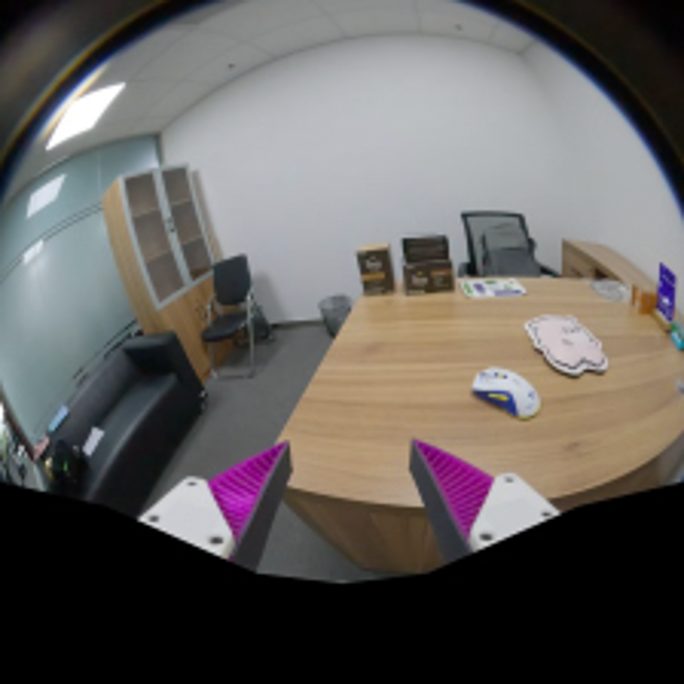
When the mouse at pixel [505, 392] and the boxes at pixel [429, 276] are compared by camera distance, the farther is the boxes.
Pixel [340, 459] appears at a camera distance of 34.7 centimetres.
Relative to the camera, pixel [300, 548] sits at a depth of 77.5 centimetres.
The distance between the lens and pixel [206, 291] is 207.6 centimetres.
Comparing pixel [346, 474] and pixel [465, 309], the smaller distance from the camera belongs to pixel [346, 474].
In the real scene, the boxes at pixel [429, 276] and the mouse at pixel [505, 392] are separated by 46.6 centimetres, point to point.
